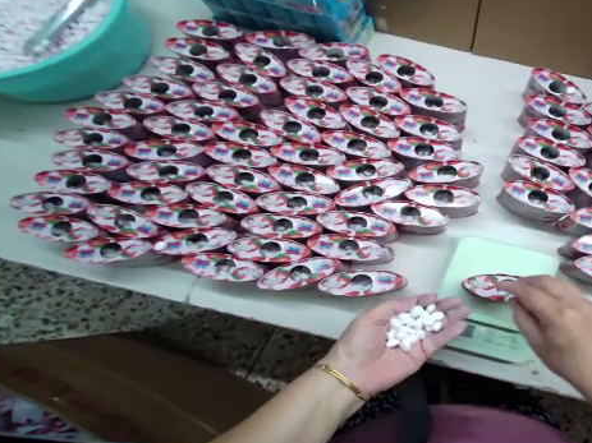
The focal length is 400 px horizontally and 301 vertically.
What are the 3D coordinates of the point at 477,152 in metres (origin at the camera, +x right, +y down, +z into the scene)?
(0.252, -0.132, 0.526)

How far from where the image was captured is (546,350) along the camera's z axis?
25.8 cm

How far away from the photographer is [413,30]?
0.57m

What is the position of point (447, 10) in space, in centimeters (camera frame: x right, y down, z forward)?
(20.0, -38.3, 51.1)

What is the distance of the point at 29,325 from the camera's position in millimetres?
1603

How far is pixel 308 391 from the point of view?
0.32 m

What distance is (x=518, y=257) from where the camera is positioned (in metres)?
0.43

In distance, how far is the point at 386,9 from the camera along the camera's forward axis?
22.08 inches

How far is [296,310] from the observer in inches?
21.31

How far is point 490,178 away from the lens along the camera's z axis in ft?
1.65

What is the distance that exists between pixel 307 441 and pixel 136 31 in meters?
0.70

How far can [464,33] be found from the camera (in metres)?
0.53

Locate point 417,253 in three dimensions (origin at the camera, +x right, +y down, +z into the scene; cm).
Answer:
(15.6, 5.6, 50.7)

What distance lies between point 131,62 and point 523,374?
0.78 metres
